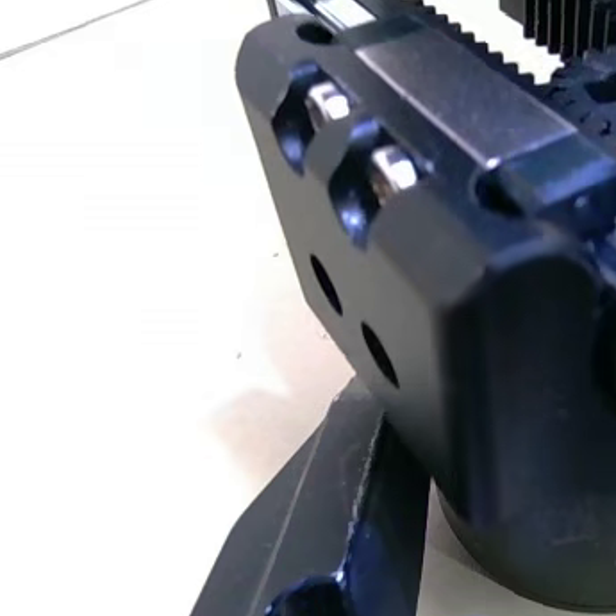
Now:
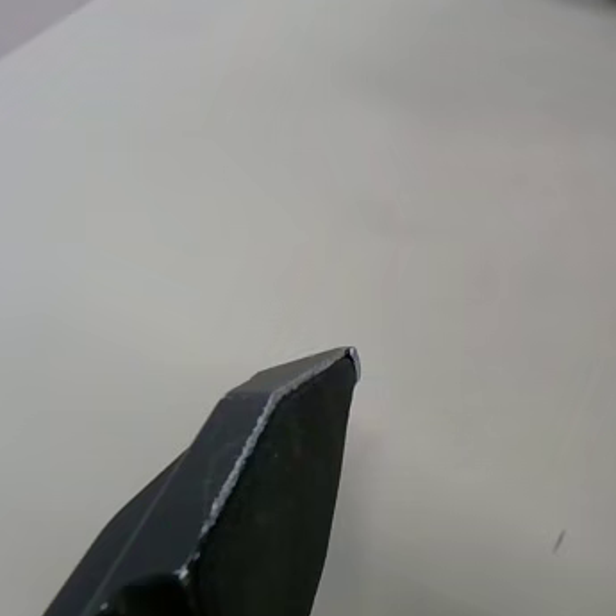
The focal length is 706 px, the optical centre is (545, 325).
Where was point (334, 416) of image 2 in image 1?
on the gripper
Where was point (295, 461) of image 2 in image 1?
on the gripper
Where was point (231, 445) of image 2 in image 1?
on the gripper
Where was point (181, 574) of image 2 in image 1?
on the gripper
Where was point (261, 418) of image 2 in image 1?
on the gripper
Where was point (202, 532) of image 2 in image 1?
on the gripper
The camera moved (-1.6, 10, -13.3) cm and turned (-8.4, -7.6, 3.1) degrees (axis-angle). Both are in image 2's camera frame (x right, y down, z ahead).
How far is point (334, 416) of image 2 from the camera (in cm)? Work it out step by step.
Match in image 1: it moves with the camera, so can't triangulate
Depth ≈ 9.1 cm
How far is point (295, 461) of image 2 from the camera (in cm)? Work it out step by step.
Match in image 1: it moves with the camera, so can't triangulate
Depth ≈ 7.7 cm
